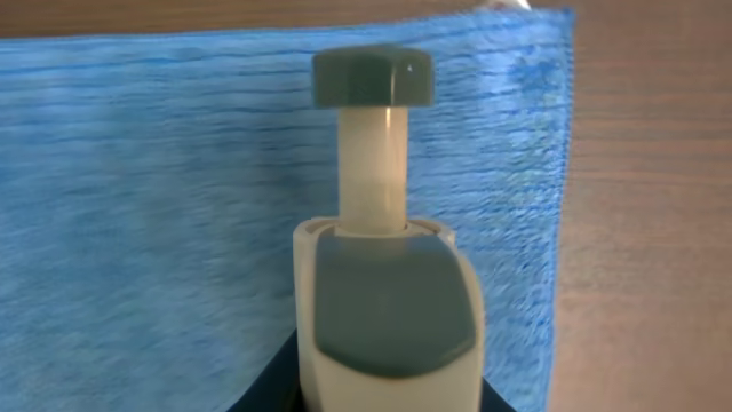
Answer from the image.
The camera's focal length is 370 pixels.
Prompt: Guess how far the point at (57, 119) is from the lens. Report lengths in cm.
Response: 15.8 centimetres.

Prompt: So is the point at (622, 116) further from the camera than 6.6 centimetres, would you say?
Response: Yes.

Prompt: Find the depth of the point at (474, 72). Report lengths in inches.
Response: 5.7 inches.

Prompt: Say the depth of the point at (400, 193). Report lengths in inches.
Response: 3.4 inches.

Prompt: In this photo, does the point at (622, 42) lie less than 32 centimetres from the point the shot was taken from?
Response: Yes.

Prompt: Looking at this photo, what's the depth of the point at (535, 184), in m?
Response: 0.149 metres.

